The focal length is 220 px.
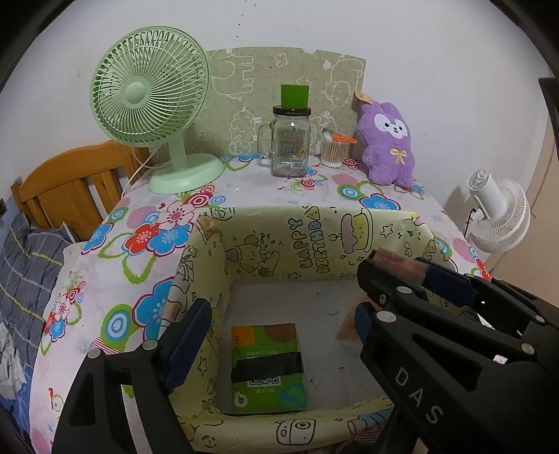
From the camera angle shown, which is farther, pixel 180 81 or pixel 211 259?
pixel 180 81

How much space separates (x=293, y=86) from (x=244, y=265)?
326 millimetres

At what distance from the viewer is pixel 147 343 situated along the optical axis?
0.216ft

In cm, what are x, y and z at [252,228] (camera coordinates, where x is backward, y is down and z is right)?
(-17.1, -1.3, -2.4)

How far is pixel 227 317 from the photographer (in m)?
0.186

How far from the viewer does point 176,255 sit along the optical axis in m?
0.261

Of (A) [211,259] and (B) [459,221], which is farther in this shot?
(B) [459,221]

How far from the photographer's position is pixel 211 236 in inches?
6.43

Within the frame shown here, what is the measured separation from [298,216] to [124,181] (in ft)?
2.088

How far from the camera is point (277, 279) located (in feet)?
0.704

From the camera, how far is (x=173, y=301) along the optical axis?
0.343ft

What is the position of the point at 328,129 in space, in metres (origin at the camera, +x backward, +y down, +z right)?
(-0.481, -0.292, 0.118)

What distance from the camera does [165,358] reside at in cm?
6.1

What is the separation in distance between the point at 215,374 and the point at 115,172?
0.661 m

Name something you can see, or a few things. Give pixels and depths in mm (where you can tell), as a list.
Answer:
- green desk fan (154, 105): 226 mm
- green tissue pack (267, 367): 136 mm
- purple plush bunny (388, 143): 388 mm
- cotton swab tub (334, 150): 442 mm
- glass jar mug (290, 143)

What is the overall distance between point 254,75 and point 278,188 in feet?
0.949

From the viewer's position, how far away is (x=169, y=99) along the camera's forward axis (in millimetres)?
229

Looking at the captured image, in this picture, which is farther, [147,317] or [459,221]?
[459,221]
